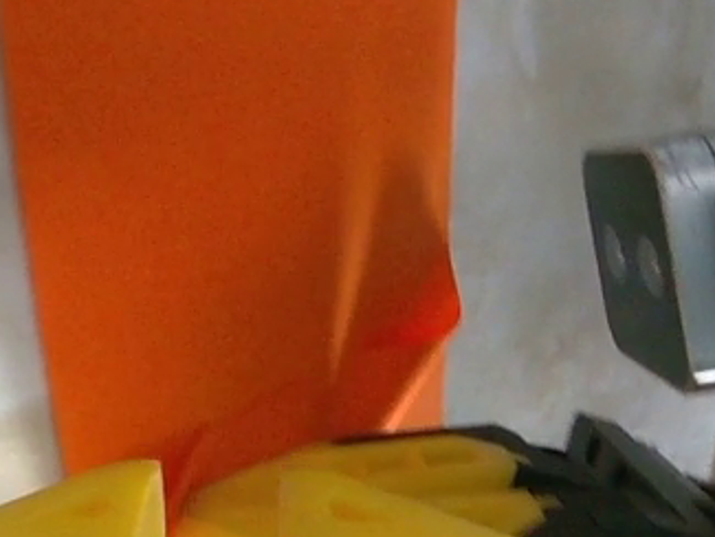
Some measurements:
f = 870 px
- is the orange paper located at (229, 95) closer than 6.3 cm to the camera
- Nope.
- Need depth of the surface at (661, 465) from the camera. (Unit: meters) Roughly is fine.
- 0.18 m.
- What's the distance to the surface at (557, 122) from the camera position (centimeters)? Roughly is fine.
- 22 cm.
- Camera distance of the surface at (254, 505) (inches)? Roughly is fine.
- 6 in.
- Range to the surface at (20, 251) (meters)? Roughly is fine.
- 0.12 m.
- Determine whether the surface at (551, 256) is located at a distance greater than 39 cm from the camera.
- Nope.
